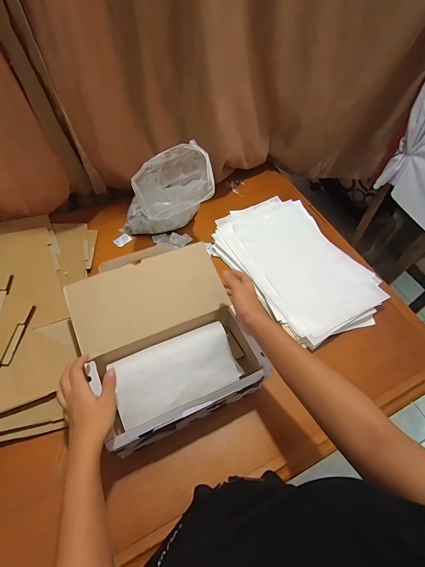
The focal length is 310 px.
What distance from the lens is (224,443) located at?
0.552 m

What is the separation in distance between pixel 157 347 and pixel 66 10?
0.571 m

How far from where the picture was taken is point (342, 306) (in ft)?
2.240

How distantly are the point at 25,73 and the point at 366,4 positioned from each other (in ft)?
2.355

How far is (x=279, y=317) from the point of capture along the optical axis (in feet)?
2.189

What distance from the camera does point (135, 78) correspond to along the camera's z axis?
0.622 metres

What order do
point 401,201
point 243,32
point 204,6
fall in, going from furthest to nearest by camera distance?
point 401,201
point 243,32
point 204,6

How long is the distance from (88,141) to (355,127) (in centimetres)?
79.4

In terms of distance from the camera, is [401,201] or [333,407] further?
[401,201]

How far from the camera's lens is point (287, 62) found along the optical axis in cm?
71.2

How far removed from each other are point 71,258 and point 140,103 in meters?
0.383

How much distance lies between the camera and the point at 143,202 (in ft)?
2.052

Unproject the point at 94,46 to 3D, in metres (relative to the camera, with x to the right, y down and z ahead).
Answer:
(-0.213, -0.427, 0.551)

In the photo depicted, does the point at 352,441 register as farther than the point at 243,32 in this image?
No

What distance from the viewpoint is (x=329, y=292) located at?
2.314ft

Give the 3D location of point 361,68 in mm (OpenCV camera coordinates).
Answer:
(385, -553, 787)

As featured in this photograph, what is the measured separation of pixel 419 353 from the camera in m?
0.685

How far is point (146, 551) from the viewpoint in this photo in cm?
46.0

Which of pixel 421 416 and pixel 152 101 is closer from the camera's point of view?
pixel 152 101

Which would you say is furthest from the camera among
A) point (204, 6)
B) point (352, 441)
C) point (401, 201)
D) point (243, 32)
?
point (401, 201)

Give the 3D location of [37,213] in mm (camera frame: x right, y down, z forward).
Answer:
(-453, -181, 790)

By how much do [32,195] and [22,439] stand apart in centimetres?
54.1

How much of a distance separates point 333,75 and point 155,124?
461 mm
